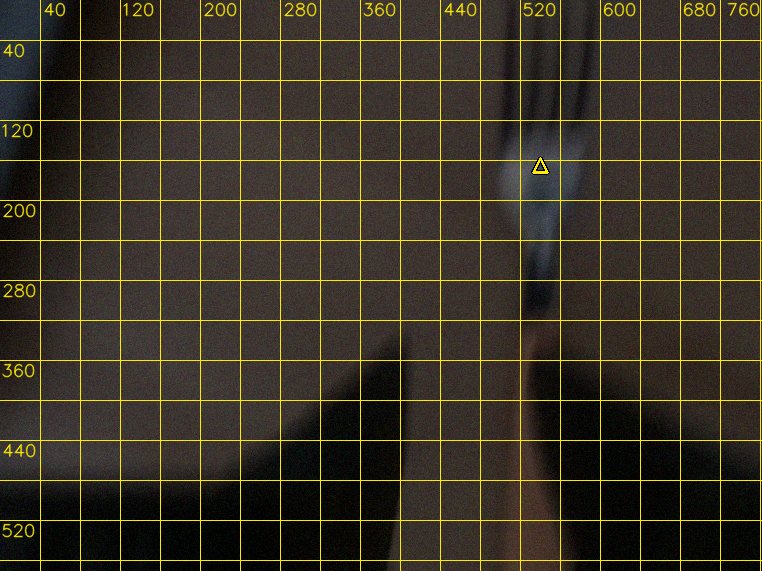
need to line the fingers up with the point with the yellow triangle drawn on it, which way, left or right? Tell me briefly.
Confirmed: right.
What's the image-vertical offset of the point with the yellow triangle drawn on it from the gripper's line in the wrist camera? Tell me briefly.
Target offset 0.034 m up.
